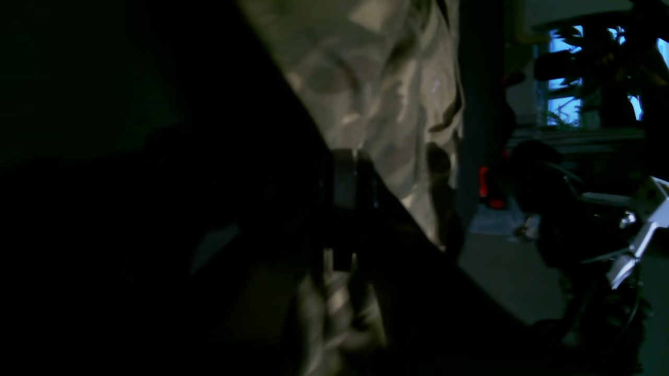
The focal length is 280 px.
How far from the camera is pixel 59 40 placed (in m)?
0.080

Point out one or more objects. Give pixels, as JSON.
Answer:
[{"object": "bright blue window", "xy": [566, 110]}]
